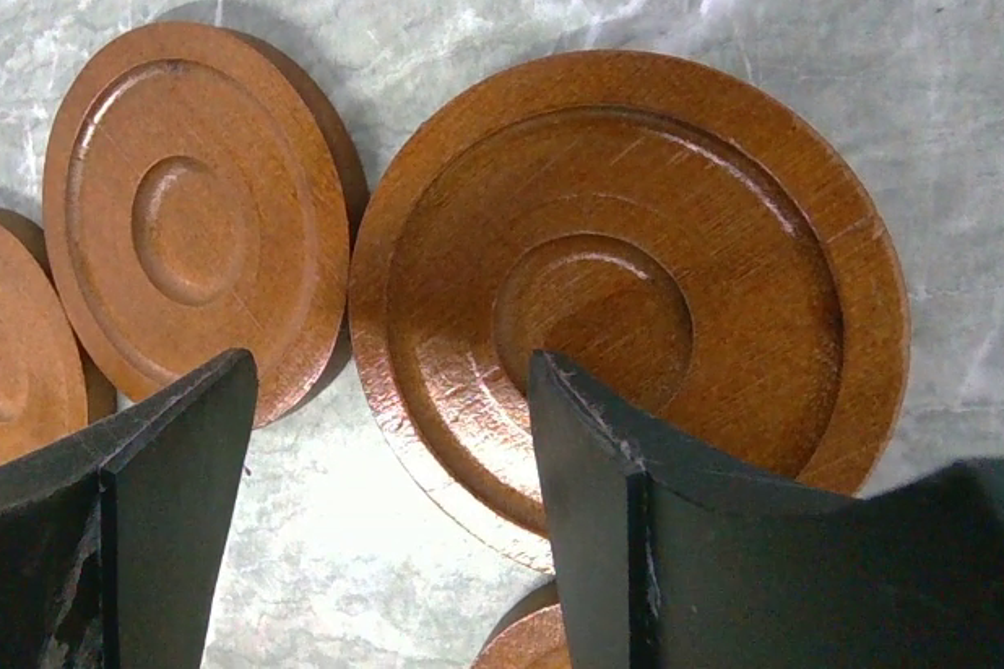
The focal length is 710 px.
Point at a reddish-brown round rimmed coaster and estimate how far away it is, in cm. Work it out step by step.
Pixel: (621, 221)
Endpoints: (358, 361), (884, 227)
Size in pixels = √((884 − 358)² + (361 − 227)²) = 543 px
Physical size ≈ 10.8 cm
Distance from the camera = focal length × physical size ÷ size in pixels = 710 × 10.8 ÷ 543 = 14.1 cm
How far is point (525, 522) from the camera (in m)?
0.156
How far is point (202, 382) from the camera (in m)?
0.120
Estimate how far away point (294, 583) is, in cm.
20.4
